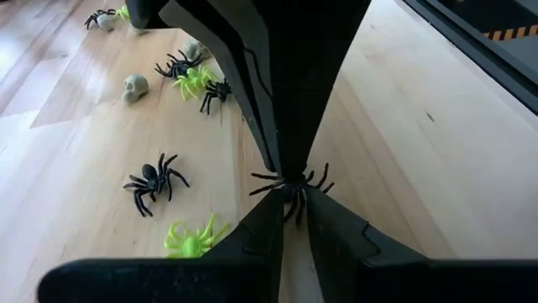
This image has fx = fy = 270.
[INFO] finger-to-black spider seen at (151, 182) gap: 6.8 cm
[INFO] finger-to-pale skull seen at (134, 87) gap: 13.0 cm
